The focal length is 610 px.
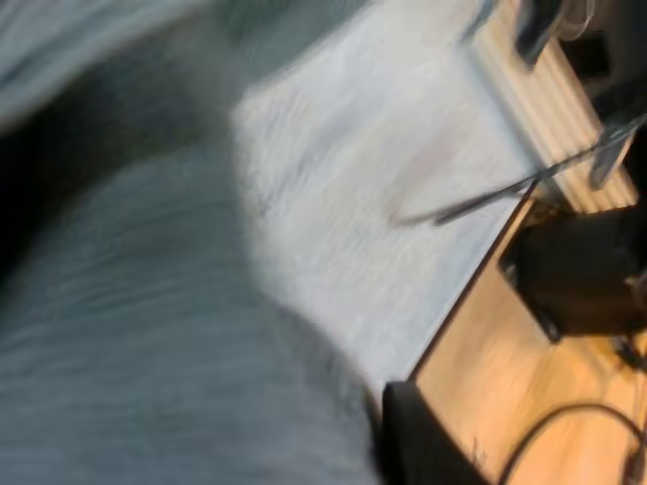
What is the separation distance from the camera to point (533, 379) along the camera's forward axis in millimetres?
478

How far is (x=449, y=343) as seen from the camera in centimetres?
42.8

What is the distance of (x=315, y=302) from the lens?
365mm

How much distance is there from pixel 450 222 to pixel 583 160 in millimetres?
152

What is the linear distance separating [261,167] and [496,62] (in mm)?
220

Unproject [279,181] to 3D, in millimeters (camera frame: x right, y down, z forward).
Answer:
(-34, -42, 356)

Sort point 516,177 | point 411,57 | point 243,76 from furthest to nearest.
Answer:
point 516,177, point 411,57, point 243,76

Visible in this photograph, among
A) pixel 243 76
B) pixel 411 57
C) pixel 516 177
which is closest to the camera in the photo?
pixel 243 76

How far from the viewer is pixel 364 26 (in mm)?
404

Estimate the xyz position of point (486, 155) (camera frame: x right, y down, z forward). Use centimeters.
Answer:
(11.3, -7.5, 46.8)

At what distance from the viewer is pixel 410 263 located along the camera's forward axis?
0.414 m

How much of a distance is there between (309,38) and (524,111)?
19.0cm

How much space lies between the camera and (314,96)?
375mm

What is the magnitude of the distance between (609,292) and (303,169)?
22.5 cm

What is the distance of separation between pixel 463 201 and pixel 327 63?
0.143 metres

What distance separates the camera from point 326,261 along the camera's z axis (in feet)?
1.221

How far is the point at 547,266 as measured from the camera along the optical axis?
454 millimetres

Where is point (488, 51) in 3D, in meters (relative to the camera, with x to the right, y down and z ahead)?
(0.112, -0.151, 0.462)

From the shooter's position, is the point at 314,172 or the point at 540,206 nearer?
the point at 314,172

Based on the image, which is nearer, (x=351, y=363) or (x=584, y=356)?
(x=351, y=363)

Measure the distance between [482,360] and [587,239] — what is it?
0.368 feet

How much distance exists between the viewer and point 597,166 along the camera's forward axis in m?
0.518
